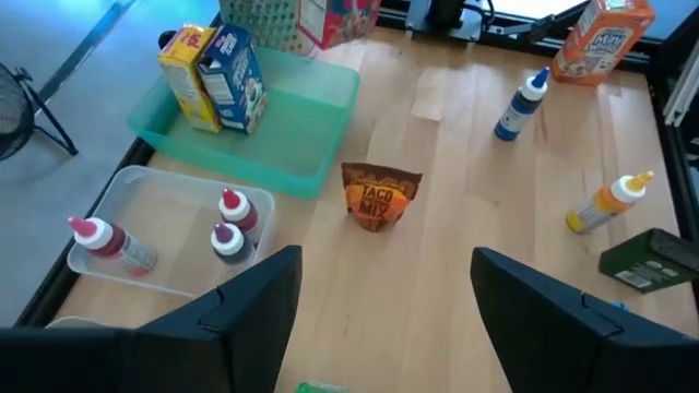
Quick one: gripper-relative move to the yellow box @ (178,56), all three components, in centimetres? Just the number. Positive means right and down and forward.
(-21.0, -7.3, 33.5)

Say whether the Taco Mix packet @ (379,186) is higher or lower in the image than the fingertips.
higher

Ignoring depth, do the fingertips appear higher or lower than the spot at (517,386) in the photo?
higher

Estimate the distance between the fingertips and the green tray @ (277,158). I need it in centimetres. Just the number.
40.2

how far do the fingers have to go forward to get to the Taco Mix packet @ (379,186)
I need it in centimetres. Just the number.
25.2

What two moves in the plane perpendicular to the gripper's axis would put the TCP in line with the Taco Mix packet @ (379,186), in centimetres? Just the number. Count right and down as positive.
(1.6, 5.6)

